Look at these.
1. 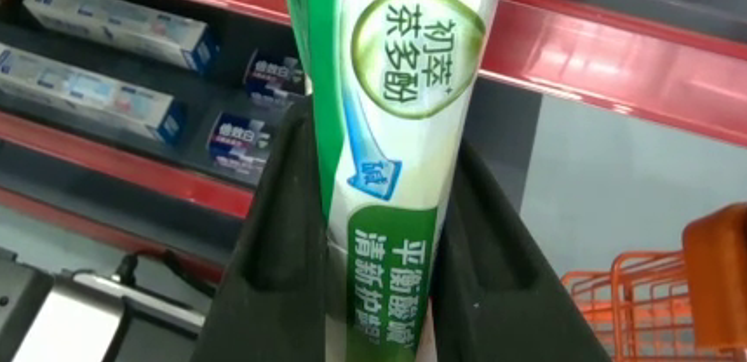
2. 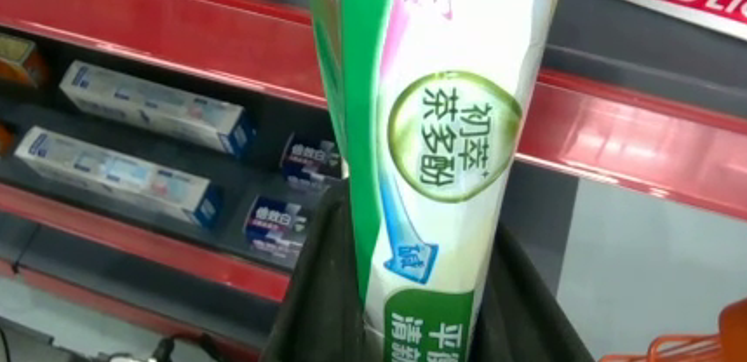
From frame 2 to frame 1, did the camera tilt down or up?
down
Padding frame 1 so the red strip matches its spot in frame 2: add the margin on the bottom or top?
top
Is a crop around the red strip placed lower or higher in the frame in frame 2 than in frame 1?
lower
